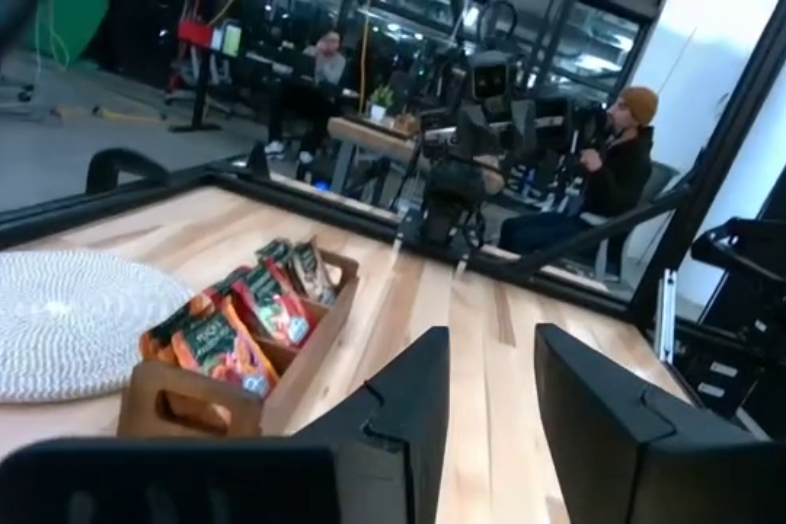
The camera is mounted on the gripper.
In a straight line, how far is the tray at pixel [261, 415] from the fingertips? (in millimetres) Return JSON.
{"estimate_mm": 199}
